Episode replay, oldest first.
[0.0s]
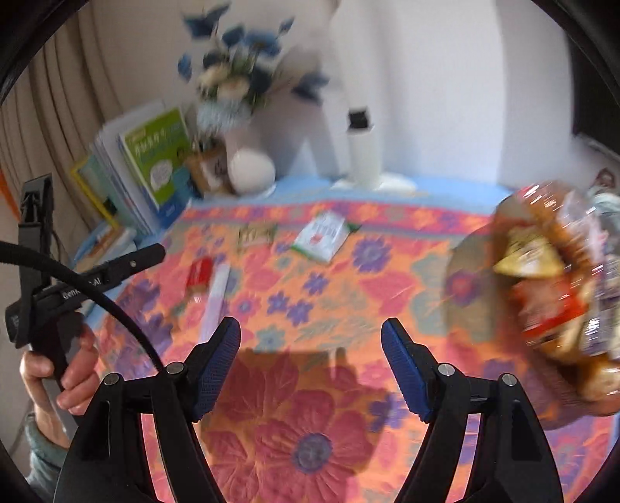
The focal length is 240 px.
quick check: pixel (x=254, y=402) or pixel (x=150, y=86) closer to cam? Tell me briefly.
It's pixel (x=254, y=402).
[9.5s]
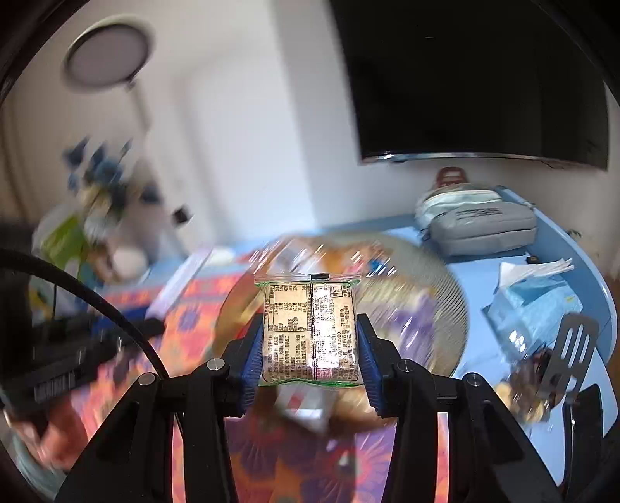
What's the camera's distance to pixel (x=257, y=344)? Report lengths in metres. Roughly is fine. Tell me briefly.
It's roughly 0.09 m from the lens.
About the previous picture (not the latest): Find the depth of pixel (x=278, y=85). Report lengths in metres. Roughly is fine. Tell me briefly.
About 0.32 m from the camera.
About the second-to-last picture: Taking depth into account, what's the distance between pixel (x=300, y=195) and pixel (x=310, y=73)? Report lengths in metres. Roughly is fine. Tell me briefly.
Somewhere around 0.21 m.
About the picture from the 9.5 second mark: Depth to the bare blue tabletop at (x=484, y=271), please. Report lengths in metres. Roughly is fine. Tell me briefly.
About 0.31 m.
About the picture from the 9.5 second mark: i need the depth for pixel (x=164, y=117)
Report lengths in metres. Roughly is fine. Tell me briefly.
Somewhere near 0.34 m.
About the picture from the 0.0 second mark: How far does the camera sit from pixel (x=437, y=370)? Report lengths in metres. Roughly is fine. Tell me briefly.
Close to 0.07 m.
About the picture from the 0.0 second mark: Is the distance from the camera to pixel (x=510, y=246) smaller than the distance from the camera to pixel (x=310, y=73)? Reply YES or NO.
YES.
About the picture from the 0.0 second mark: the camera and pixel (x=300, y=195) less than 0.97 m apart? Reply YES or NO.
YES.
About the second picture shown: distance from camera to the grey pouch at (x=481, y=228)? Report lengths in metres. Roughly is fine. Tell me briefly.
Estimated at 0.30 m.
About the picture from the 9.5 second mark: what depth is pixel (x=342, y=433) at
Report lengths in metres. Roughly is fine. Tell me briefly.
The camera is 0.19 m from pixel (x=342, y=433).
